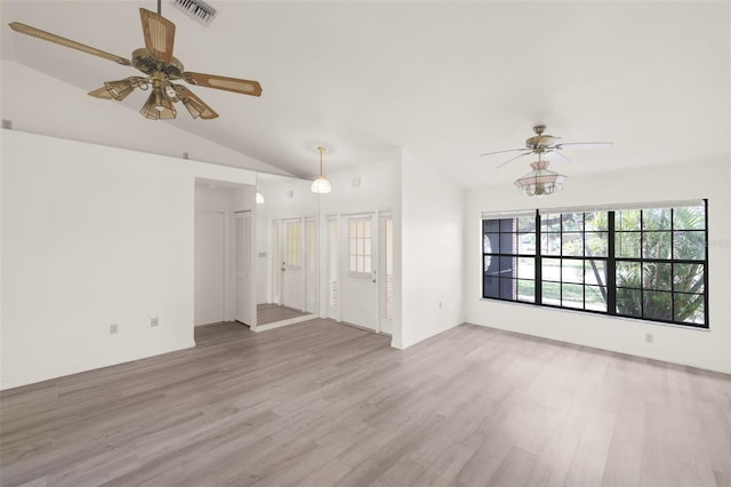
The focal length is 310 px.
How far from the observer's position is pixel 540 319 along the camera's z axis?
16.7 feet

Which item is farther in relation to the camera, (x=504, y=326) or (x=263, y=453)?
(x=504, y=326)

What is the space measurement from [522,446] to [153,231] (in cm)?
492

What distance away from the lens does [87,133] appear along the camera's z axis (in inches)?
172

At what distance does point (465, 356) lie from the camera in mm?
4277

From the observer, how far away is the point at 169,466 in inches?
85.8

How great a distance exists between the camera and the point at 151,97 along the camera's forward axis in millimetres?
2074

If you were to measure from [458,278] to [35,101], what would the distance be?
22.3 feet

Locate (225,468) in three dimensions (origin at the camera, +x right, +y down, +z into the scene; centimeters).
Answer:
(-98, 157, 216)

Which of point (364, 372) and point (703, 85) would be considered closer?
point (703, 85)

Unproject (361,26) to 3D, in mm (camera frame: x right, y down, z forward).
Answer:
(-32, -1723, 2459)

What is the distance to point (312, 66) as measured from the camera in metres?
3.04

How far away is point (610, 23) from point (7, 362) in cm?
632

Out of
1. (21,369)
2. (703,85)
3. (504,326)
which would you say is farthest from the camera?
(504,326)

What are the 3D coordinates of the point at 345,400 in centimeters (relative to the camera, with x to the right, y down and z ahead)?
(-20, 156, 307)

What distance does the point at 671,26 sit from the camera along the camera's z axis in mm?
2053

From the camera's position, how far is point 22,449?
237 cm

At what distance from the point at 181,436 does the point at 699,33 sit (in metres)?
4.82

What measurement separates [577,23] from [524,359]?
375cm

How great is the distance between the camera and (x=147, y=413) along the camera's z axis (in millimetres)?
2873

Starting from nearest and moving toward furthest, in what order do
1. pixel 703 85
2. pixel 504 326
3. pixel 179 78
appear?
pixel 179 78, pixel 703 85, pixel 504 326

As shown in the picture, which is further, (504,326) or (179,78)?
(504,326)

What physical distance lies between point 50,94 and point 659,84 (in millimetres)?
6852
